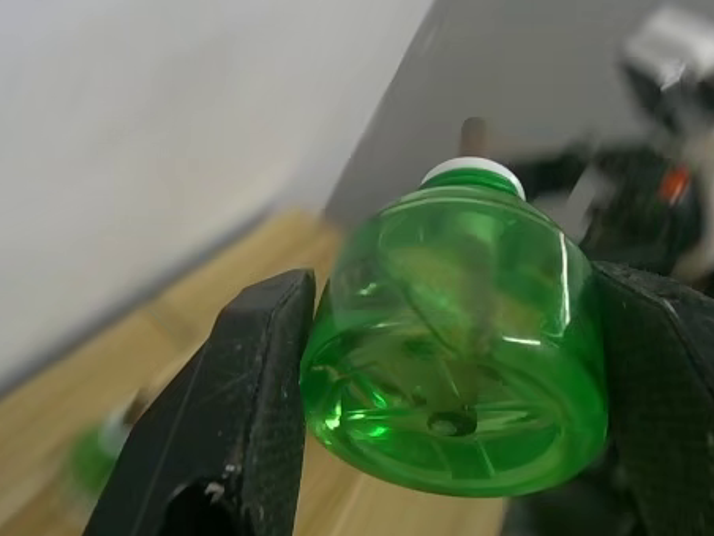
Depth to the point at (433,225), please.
9.0 centimetres
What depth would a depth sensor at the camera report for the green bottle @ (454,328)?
7.6 centimetres
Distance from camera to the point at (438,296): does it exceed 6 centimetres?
yes
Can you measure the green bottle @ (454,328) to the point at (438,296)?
0.5 centimetres
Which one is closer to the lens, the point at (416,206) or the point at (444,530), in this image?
the point at (416,206)
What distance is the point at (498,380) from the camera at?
8.0 centimetres
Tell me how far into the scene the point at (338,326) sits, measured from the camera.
8.2 centimetres
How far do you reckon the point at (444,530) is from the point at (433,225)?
39.9 centimetres
